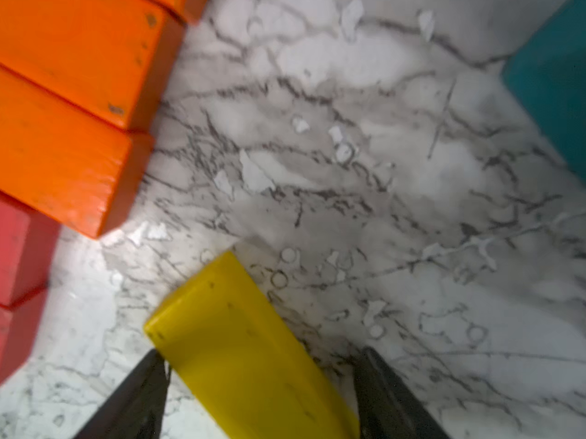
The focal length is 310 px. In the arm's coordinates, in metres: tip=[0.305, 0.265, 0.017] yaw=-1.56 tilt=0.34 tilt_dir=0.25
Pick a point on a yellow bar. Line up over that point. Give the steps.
Yellow bar: at (251, 366)
Where the gripper would land: (264, 372)
Offset right in the image ≈ -0.003 m
Offset up in the image ≈ 0.008 m
Image right, in the arm's axes = (cos(yaw), sin(yaw)) = (cos(-1.56), sin(-1.56)) = (0.011, -1.000)
Image up, in the arm's axes = (-sin(yaw), cos(yaw)) = (1.000, 0.011)
Move = offset right × image right + offset up × image up = -0.003 × (0.011, -1.000) + 0.008 × (1.000, 0.011) = (0.008, 0.003) m
Goal = tip + move = (0.305, 0.265) + (0.008, 0.003) = (0.313, 0.268) m
Distance to move = √(0.008² + 0.003²) = 0.009 m
Lined up already (within 0.02 m)? 0.009 < 0.02, so yes
